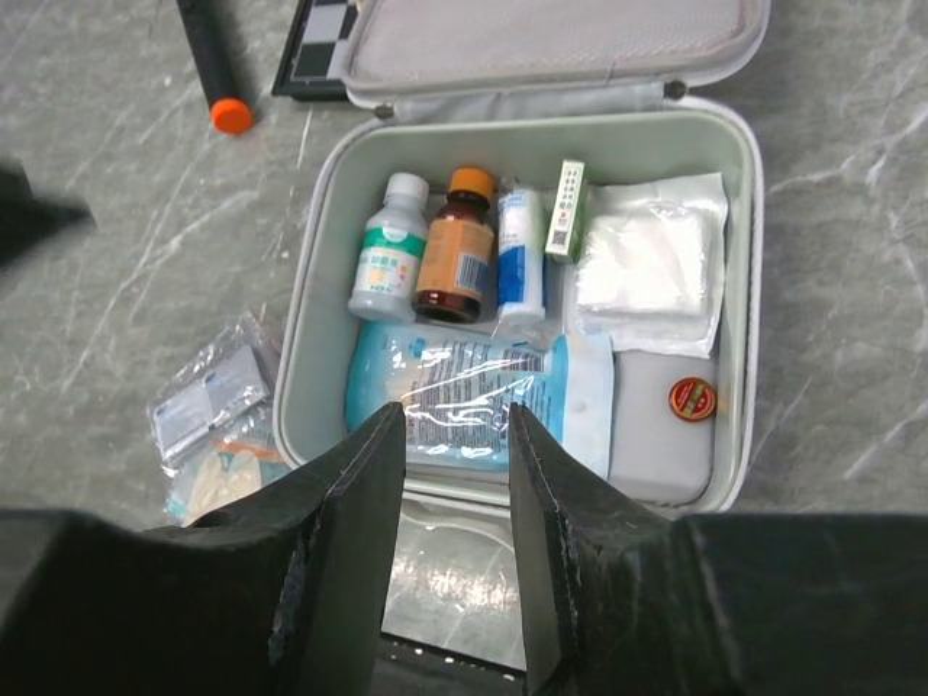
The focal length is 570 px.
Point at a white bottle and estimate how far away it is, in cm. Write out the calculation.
Position in the image: (395, 232)
Edges: (379, 320), (402, 173)
Size in the image = sqrt((402 - 379)**2 + (320 - 173)**2) = 149 px
Actual size ~ 10.2 cm
Distance from the camera = focal length * actual size / size in the image = 570 * 10.2 / 149 = 39.0 cm
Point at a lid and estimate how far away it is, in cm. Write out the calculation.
Position in the image: (411, 47)
Edges: (347, 52), (753, 52)
Size in the image = 753 - 347 = 406 px
Actual size ~ 24.6 cm
Distance from the camera = focal length * actual size / size in the image = 570 * 24.6 / 406 = 34.5 cm
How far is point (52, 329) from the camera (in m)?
0.53
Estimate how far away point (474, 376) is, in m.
0.35
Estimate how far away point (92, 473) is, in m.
0.47
